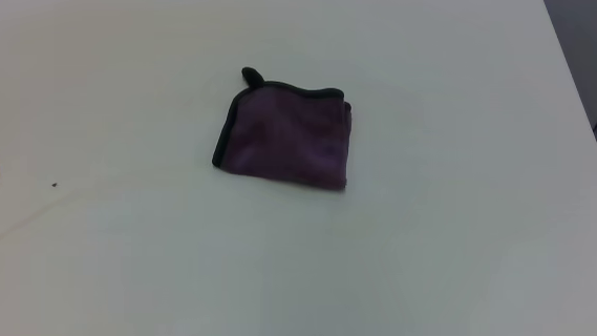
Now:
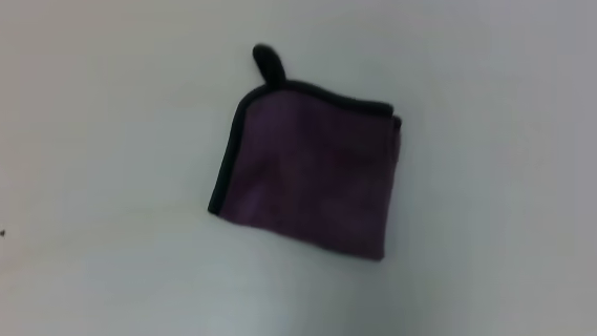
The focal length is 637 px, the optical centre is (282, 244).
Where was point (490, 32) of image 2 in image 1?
[406, 62]
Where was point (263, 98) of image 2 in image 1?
[250, 93]
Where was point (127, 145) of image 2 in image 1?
[150, 129]
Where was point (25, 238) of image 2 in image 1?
[71, 187]
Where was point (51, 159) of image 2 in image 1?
[94, 139]
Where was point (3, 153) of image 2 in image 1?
[58, 136]
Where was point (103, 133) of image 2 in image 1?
[133, 123]
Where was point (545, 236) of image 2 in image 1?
[466, 175]
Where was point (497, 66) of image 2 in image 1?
[414, 80]
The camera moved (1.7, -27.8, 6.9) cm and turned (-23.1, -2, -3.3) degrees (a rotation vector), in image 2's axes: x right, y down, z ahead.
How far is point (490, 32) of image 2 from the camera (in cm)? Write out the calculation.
Match in image 1: (406, 62)
Lens distortion: small
With the camera's turn undone = (406, 62) rotated by (23.1, 2, 3.3) degrees = (483, -265)
Disparity in y = -265 - 32 = -297 px
Pixels from centre = -265 - 244 = -509 px
Depth = (focal length * move down - pixels from centre * move ahead) / disparity = (637 * (-27.8) - (-509) * 6.9) / (-297) = (-17708.6 - (-3512.1)) / (-297) = -14196.5 / (-297) = 47.8 cm
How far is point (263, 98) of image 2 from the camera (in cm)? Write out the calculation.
Match in image 1: (250, 93)
Lens distortion: small
With the camera's turn undone = (250, 93) rotated by (23.1, 2, 3.3) degrees = (287, -227)
Disparity in y = -227 - 98 = -325 px
Pixels from centre = -227 - 244 = -471 px
Depth = (focal length * move down - pixels from centre * move ahead) / disparity = (637 * (-27.8) - (-471) * 6.9) / (-325) = (-17708.6 - (-3249.9)) / (-325) = -14458.7 / (-325) = 44.5 cm
